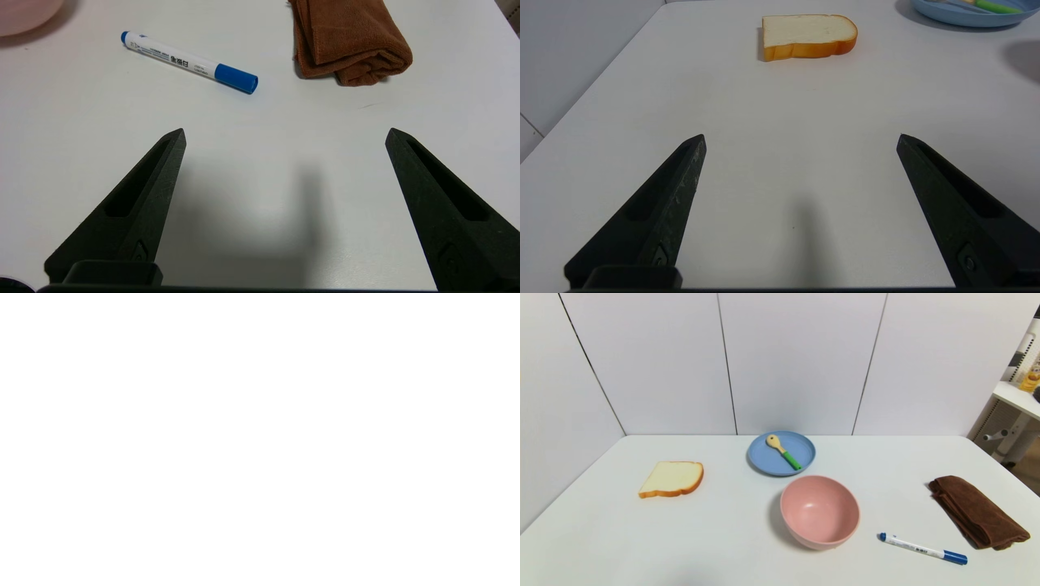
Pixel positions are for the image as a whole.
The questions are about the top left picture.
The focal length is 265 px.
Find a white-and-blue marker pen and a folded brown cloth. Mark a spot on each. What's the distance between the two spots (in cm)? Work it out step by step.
White-and-blue marker pen: at (189, 63), depth ≈ 24.6 cm
Folded brown cloth: at (350, 39), depth ≈ 22.2 cm
Difference across the image ≈ 14.3 cm
Depth difference = 24.6 − 22.2 = 2.4 cm
Distance = √(difference across the image² + depth difference²) = √(14.3² + 2.4²) = 14.5 cm
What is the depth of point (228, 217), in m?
0.188
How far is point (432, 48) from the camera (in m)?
0.298
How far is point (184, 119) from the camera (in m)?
0.228
